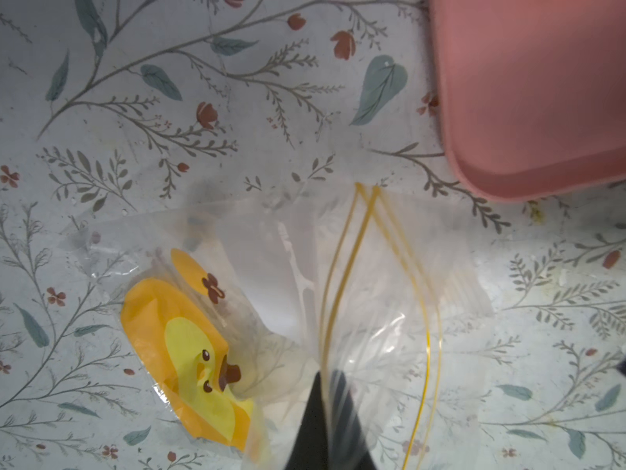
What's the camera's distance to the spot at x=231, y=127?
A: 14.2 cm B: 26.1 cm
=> A
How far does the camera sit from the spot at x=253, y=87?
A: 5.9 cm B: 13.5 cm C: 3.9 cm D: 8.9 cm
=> B
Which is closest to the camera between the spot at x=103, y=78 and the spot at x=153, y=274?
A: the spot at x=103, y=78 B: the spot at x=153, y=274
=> A
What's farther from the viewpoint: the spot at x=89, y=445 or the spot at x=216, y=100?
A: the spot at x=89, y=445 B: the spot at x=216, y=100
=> A
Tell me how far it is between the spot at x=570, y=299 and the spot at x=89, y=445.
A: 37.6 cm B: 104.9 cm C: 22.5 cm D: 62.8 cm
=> A
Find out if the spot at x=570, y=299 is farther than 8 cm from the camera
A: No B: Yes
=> B
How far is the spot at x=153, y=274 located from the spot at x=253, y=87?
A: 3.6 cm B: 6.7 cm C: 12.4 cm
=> C
